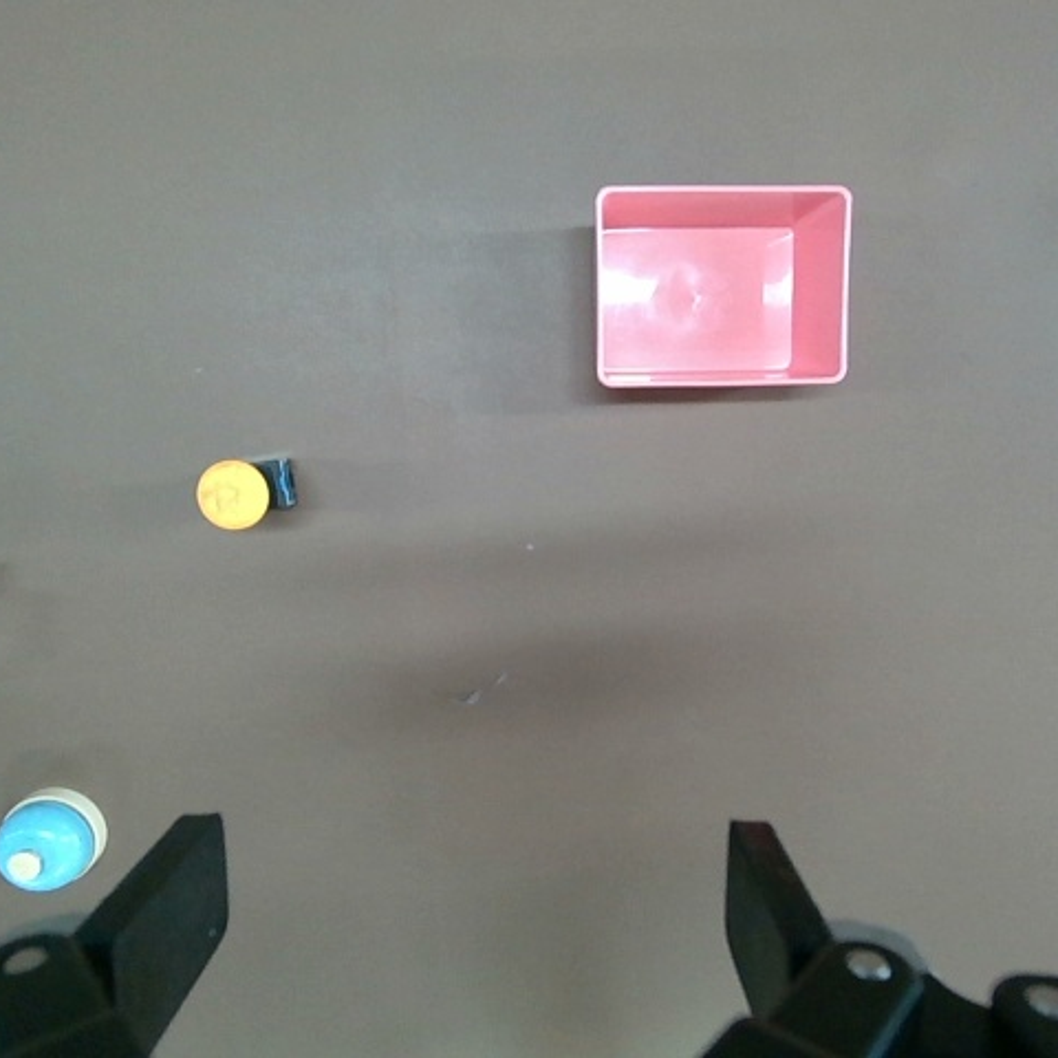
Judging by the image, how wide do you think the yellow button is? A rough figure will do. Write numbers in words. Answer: Thirty-eight millimetres
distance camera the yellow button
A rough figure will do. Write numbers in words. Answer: Four hundred sixty-nine millimetres
